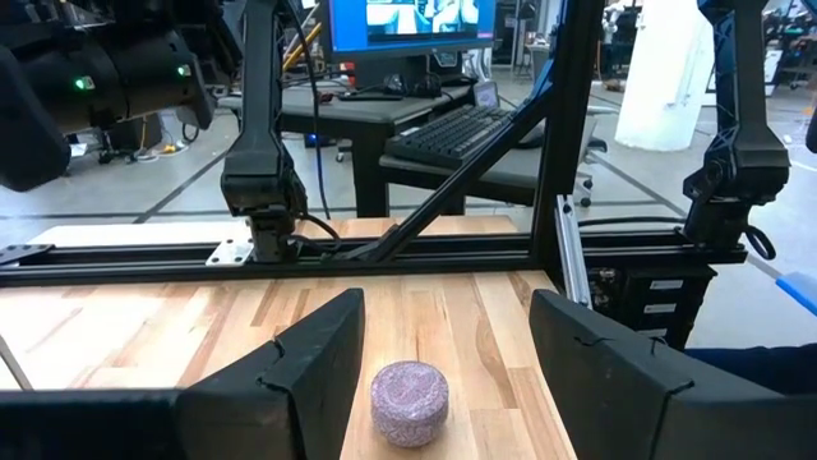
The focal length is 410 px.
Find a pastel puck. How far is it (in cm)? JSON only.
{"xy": [409, 401], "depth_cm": 31.1}
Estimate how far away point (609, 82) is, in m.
4.68
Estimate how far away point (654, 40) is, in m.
3.21
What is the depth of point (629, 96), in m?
3.48
